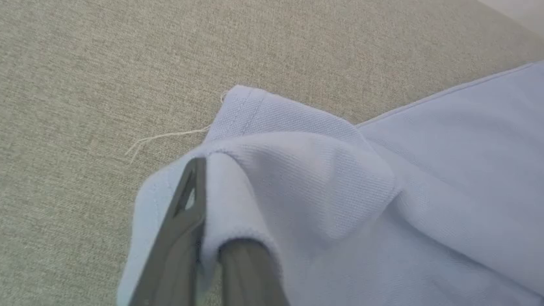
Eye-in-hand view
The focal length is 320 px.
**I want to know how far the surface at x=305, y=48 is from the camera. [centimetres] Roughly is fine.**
That's 22 cm.

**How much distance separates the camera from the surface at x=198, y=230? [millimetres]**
It's roughly 76 mm from the lens.

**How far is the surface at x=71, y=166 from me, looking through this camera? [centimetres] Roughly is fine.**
Its depth is about 14 cm.

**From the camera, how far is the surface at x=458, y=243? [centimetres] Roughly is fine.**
The camera is 21 cm from the surface at x=458, y=243.

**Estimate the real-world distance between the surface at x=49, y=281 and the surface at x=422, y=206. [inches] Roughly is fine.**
roughly 8 in

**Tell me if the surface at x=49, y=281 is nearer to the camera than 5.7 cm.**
nope

